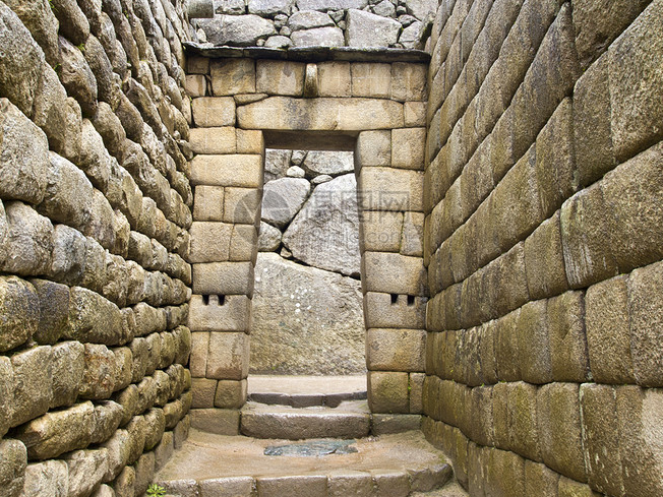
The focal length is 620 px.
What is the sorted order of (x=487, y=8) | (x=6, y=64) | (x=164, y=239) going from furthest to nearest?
(x=164, y=239) > (x=487, y=8) > (x=6, y=64)

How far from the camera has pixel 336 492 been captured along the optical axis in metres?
4.35

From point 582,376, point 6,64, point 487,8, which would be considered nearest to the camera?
point 6,64

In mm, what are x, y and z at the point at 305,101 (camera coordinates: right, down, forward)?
(-260, -1479, 6185)

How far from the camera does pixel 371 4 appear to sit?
24.5 ft

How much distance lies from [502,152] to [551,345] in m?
1.20

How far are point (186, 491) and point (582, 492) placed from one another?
2663 mm

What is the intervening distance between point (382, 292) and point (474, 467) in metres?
2.18

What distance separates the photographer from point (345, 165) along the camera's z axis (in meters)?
11.5

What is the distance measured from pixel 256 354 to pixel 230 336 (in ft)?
11.9

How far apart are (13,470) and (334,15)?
249 inches

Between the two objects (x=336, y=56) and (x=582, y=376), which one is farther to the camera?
(x=336, y=56)

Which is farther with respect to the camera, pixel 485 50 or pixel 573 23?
pixel 485 50

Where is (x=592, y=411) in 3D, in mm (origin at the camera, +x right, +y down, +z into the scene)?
(959, 596, 2342)

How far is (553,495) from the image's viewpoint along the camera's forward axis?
276cm

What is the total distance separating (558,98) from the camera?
2.64m

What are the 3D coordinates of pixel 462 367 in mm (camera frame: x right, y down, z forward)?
(902, 818, 4372)

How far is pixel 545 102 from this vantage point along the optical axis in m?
2.80

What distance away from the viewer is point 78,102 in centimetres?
286

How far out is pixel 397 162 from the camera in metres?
6.10

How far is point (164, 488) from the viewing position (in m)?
4.16

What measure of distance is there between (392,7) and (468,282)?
443 centimetres

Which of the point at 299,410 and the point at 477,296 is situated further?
the point at 299,410
